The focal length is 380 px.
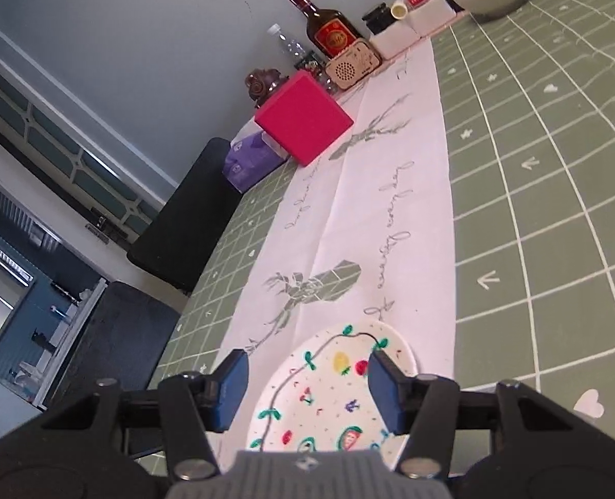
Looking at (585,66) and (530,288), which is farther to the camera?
(585,66)

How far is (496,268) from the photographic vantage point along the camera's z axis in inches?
8.70

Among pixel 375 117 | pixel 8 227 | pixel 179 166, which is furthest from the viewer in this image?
pixel 8 227

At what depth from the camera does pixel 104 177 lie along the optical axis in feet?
5.136

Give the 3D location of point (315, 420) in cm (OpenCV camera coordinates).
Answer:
(0.6, 11.5, 24.1)

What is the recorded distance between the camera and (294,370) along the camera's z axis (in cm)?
29.0

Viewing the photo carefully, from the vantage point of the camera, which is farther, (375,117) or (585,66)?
(375,117)

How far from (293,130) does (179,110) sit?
61.8 centimetres

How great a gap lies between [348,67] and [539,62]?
0.518 m

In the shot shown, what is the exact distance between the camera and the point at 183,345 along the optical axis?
527 millimetres

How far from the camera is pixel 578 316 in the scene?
0.519 feet

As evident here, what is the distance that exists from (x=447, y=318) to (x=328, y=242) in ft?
0.640

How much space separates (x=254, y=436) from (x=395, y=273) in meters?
0.166

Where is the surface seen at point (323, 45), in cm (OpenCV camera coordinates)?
(3.6, -46.3, 79.1)

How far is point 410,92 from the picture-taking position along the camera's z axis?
52.5 cm

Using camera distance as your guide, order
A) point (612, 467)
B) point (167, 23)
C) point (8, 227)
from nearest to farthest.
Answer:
point (612, 467) → point (167, 23) → point (8, 227)

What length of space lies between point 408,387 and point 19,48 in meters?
1.567

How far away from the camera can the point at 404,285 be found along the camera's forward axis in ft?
0.901

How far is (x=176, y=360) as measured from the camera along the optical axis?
512 mm

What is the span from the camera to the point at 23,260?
1989 millimetres

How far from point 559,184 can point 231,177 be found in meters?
0.698

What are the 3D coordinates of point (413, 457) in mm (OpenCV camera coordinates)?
(18, 36, 58)
